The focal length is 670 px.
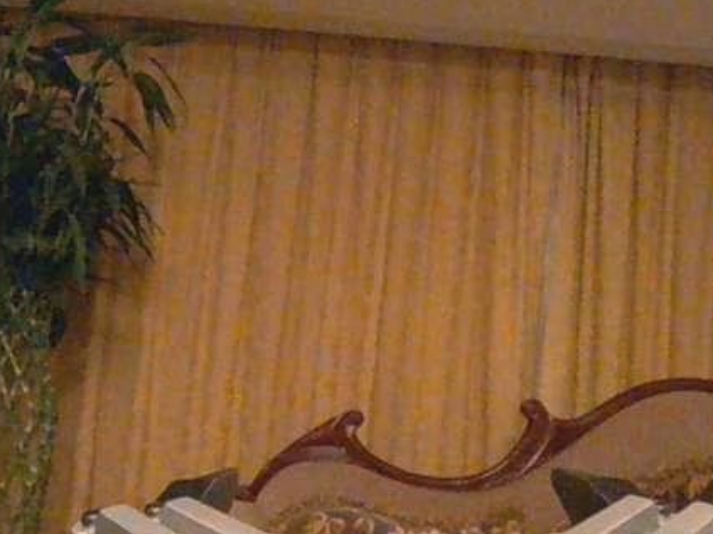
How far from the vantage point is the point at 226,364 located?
2.578 metres

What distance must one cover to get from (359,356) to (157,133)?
1.192 meters

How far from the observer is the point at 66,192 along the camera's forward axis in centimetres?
194.4

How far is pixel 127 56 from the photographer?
270.3 centimetres

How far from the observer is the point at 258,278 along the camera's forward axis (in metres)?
2.616

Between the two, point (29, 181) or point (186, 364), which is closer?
point (29, 181)

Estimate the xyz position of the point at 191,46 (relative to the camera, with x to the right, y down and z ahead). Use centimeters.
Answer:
(-64.9, -86.2, 269.2)

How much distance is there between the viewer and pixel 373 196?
2.661 meters

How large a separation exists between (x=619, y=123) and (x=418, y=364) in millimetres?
1271

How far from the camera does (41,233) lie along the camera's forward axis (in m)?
1.887

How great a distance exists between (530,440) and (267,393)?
3.427 feet

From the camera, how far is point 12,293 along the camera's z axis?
6.260 ft

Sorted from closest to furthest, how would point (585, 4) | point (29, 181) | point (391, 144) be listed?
point (29, 181), point (585, 4), point (391, 144)

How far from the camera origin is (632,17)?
2361mm

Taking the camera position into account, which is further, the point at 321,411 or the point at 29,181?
the point at 321,411

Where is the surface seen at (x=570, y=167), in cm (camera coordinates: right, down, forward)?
(85.7, -39.4, 268.6)

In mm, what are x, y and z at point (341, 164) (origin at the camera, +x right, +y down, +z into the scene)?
(-60, -402, 2679)

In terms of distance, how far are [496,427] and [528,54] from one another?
1.498 m

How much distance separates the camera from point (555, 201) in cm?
266.0

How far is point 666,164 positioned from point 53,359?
251.8 centimetres

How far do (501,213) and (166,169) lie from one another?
1338 mm

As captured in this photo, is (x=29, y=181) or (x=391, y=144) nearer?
(x=29, y=181)

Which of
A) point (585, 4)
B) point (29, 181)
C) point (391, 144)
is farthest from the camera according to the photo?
point (391, 144)
